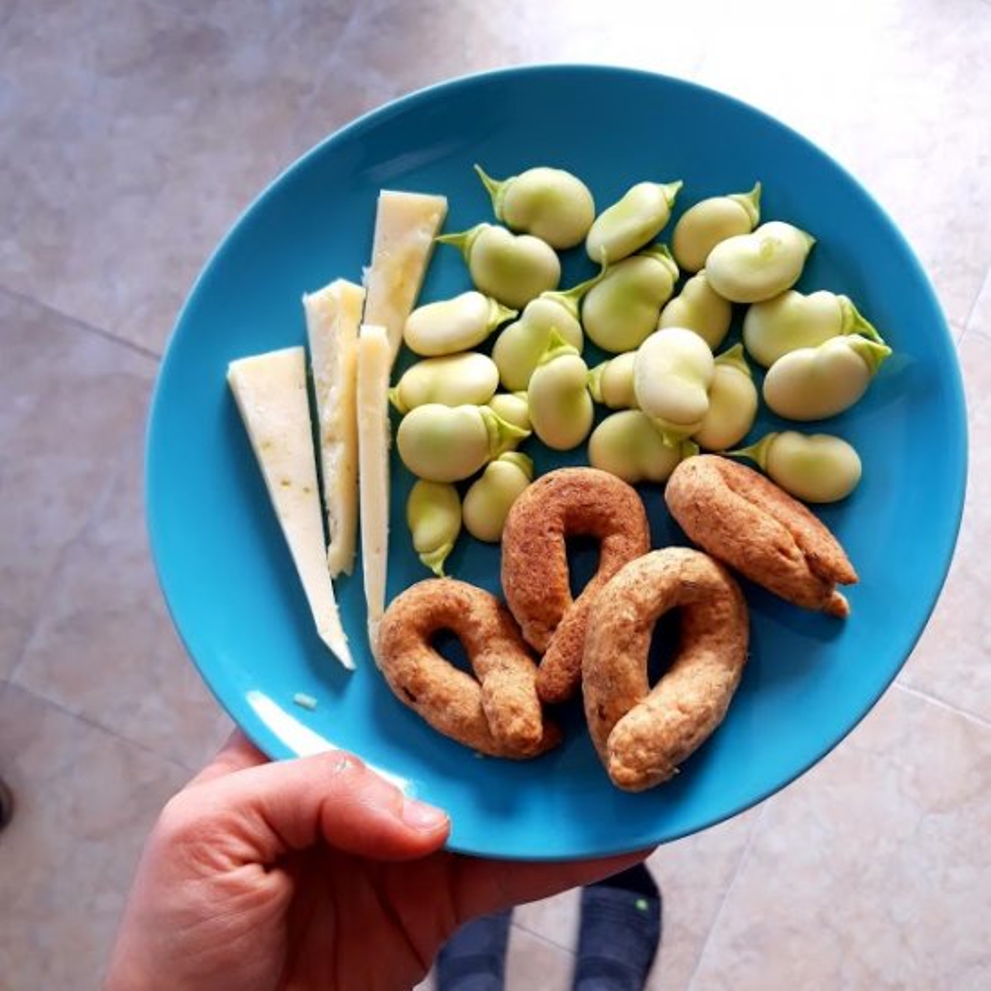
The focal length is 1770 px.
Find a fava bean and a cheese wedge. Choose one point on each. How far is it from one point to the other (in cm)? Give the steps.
Fava bean: at (800, 323), depth ≈ 43.3 cm
Cheese wedge: at (373, 469), depth ≈ 45.1 cm
Difference in the image plane ≈ 11.1 cm
Depth difference = 45.1 − 43.3 = 1.8 cm
Straight-line distance = √(difference in the image plane² + depth difference²) = √(11.1² + 1.8²) = 11.2 cm
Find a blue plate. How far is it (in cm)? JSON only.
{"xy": [336, 240], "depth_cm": 46.4}
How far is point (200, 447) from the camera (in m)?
0.460
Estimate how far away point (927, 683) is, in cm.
55.2
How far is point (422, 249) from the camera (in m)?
0.458
